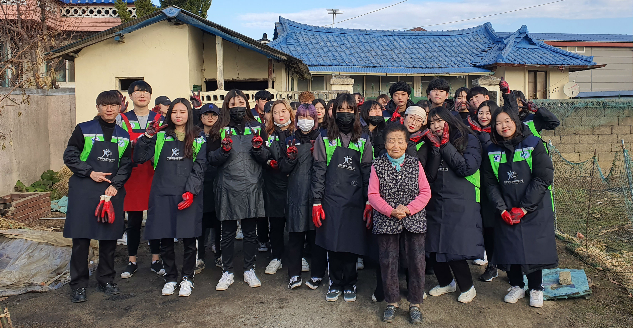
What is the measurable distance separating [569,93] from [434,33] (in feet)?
19.7

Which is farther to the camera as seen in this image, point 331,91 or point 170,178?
point 331,91

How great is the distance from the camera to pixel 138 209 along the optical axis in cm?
470

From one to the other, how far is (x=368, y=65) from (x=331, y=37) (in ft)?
10.2

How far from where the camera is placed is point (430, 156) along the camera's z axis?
3.75 m

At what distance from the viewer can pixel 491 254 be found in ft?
13.7

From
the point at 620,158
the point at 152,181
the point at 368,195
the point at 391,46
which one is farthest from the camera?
the point at 391,46

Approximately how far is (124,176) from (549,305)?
4.12 m

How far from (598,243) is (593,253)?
527mm

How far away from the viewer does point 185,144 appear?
414cm

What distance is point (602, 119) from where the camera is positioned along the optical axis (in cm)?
1161

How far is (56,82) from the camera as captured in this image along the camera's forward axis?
12914mm

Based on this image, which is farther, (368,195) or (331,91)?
(331,91)

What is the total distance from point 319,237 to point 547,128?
2.59m

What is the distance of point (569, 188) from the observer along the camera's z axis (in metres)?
7.31

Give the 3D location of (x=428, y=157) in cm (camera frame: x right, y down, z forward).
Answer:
(100, -6, 379)

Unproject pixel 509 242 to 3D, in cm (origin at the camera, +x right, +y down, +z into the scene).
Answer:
(168, 68, 368)

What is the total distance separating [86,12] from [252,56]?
249 inches

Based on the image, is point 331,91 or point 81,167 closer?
point 81,167

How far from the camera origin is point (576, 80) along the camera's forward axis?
67.7 ft

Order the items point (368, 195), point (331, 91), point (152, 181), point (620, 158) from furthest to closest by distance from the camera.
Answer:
point (620, 158) > point (331, 91) > point (152, 181) > point (368, 195)

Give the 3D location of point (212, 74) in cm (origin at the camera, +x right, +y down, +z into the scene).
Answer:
(-298, -255, 1209)

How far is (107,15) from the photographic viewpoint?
14422 mm
